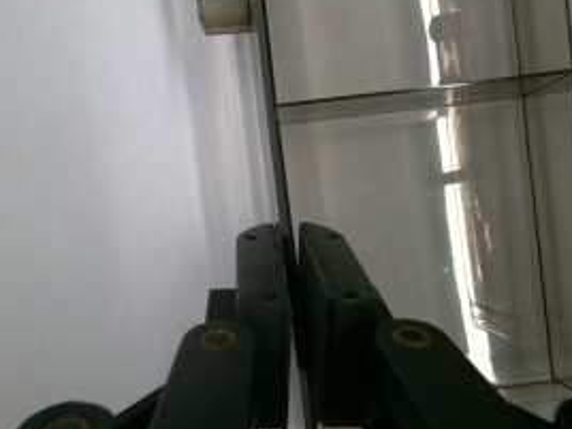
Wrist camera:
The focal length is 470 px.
dist the surface at (361, 297) to the lid panel at (417, 188)?
roughly 6 cm
I'm wondering how far the surface at (3, 167) is from the surface at (455, 257).
roughly 12 cm
How far does the surface at (235, 169) sit from the surface at (440, 150)?
roughly 6 cm
Work out how far the surface at (97, 148) is from the surface at (477, 152).
roughly 10 cm
Where along the depth axis is the lid panel at (417, 188), counting from the camera?
roughly 13 cm
